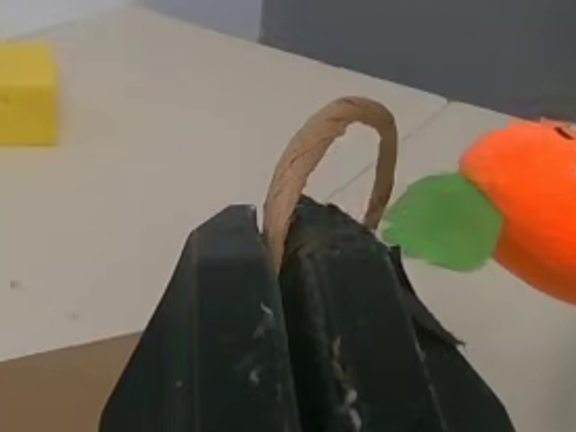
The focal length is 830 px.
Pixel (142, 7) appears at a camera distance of 90.8 centimetres.
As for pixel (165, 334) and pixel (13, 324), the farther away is pixel (13, 324).
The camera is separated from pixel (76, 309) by 42.1 centimetres.
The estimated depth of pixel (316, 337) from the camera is 6.9 centimetres.
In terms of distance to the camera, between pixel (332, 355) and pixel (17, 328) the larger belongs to pixel (17, 328).
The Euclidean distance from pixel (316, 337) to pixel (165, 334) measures 1.3 centimetres.
